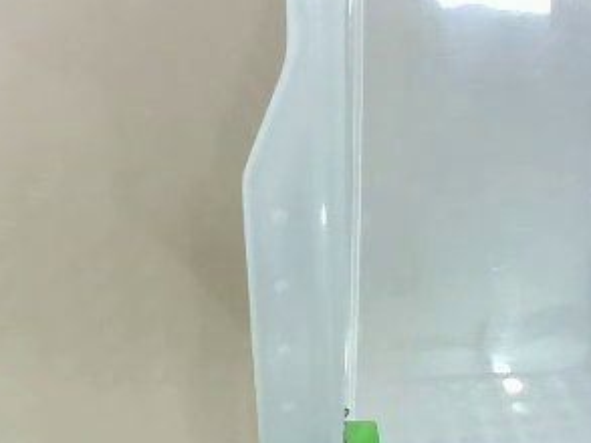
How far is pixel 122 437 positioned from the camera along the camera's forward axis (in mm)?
247

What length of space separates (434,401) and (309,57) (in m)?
0.160

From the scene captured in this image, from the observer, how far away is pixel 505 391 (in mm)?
222

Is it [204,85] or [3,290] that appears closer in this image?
[204,85]

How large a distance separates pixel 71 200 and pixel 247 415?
0.303ft

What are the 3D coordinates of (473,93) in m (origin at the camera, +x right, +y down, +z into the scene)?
(0.045, -0.033, 0.182)

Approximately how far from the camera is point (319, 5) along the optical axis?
0.090 m

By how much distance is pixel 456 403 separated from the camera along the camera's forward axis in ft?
0.735

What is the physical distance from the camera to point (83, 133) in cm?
19.9

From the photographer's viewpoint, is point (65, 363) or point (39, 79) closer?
point (39, 79)

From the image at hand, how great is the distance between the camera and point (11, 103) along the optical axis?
7.71 inches

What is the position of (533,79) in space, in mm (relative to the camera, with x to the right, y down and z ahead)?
(61, -37, 179)

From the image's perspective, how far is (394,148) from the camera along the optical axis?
0.189 metres

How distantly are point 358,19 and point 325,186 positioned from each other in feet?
0.299

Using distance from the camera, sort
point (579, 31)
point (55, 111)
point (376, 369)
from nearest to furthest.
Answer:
point (579, 31), point (55, 111), point (376, 369)

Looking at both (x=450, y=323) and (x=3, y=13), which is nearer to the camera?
(x=3, y=13)

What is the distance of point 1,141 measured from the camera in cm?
20.1

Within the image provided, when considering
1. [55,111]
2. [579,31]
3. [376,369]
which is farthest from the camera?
[376,369]

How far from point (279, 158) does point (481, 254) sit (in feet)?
0.402

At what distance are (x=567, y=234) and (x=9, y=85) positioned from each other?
0.538ft

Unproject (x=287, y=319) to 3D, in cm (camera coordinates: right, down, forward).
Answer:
(-0.1, 1.3, 9.9)

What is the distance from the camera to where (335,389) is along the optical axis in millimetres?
104

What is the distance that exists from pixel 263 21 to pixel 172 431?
5.63 inches
